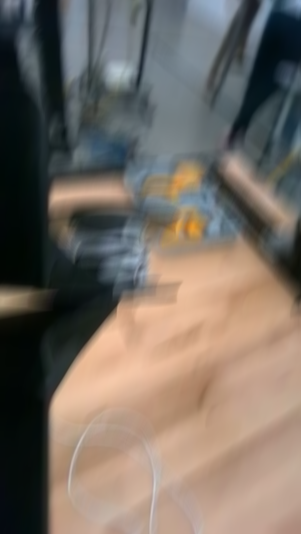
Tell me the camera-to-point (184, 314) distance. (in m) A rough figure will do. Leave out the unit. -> 0.46
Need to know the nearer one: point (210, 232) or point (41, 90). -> point (210, 232)
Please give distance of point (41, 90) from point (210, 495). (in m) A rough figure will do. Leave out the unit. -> 2.11
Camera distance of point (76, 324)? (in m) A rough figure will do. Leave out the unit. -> 0.07
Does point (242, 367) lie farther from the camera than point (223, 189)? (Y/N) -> N.
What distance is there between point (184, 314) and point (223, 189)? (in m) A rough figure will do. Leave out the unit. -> 0.38
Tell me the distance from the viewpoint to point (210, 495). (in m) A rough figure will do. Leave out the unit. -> 0.31
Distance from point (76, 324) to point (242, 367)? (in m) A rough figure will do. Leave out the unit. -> 0.41
